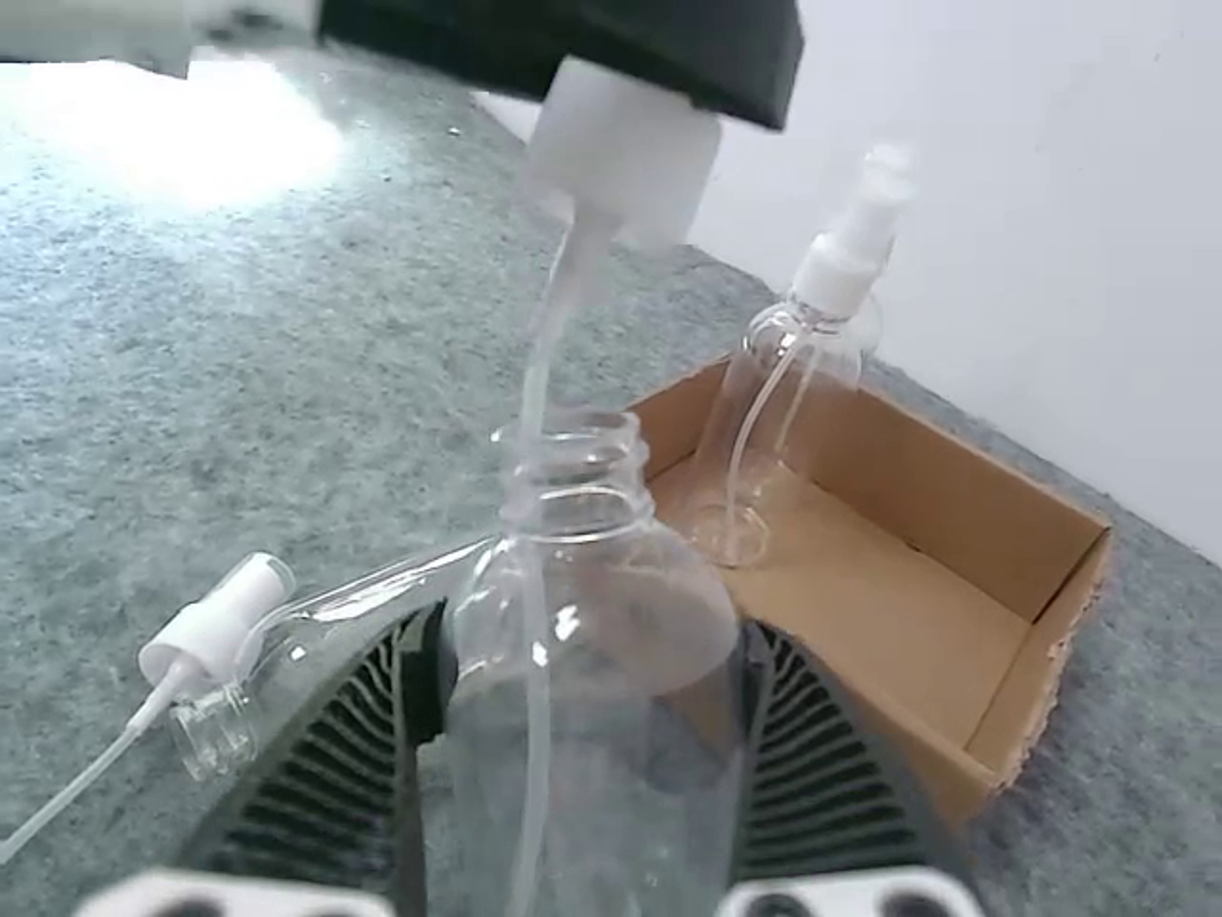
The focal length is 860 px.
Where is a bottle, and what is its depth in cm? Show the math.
Position in the image: (634, 660)
Edges: (457, 663), (739, 663)
Span in the image = 739 - 457 = 282 px
Actual span ≈ 4.0 cm
Depth = focal length × actual span / span in the image = 860 × 4.0 / 282 = 12.2 cm
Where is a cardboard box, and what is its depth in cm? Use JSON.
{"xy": [930, 572], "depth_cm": 37.7}
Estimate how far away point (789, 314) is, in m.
0.300
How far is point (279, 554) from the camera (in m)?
0.285
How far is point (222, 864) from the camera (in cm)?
8.2
